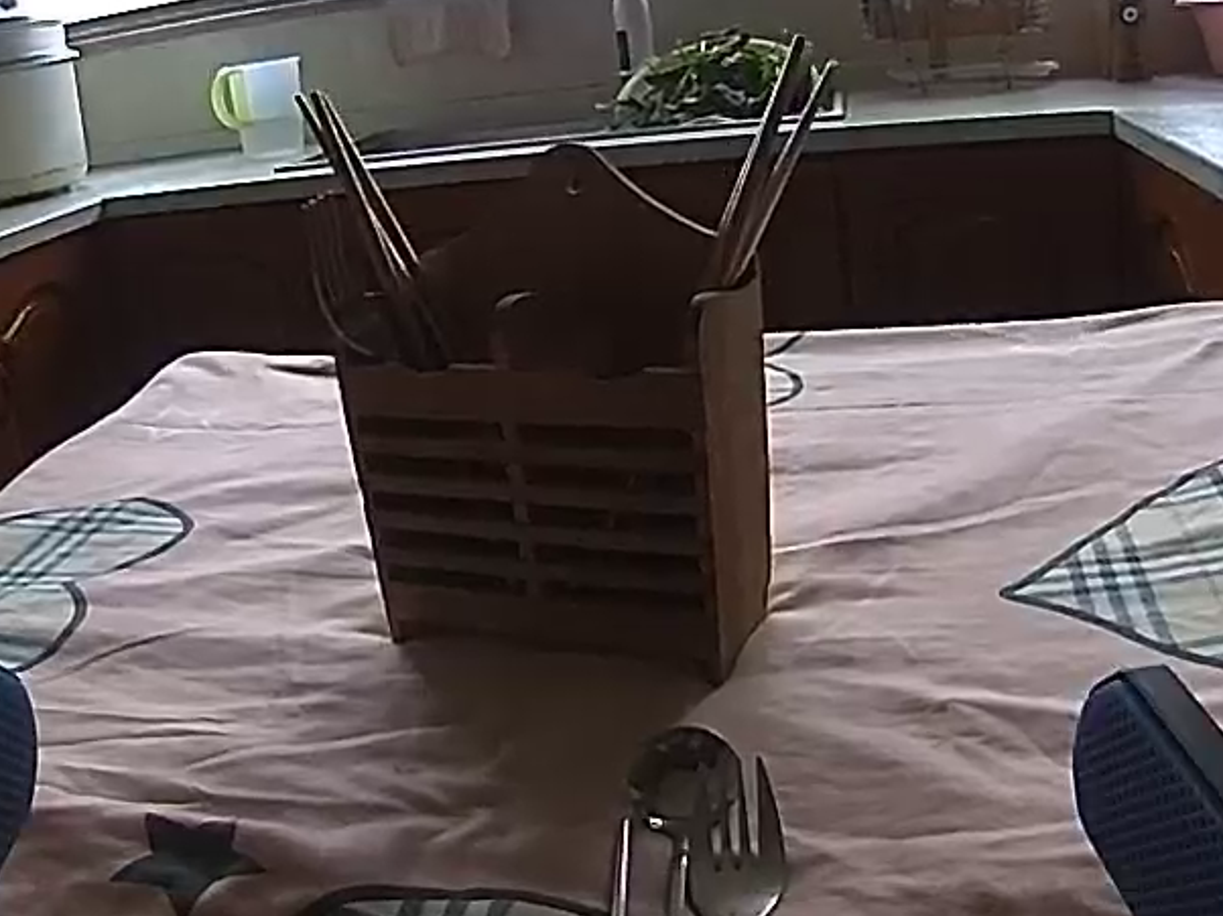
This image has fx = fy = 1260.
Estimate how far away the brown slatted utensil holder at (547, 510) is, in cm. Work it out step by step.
True size: about 15.5 cm
Edges: (374, 549), (766, 468)
Size in pixels = sqrt((766 - 374)^2 + (549 - 468)^2) = 400 px
Distance = focal length * true size / size in pixels = 1260 * 15.5 / 400 = 48.8 cm
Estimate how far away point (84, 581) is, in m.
0.555
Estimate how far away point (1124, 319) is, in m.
0.755
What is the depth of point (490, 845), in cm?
34.6
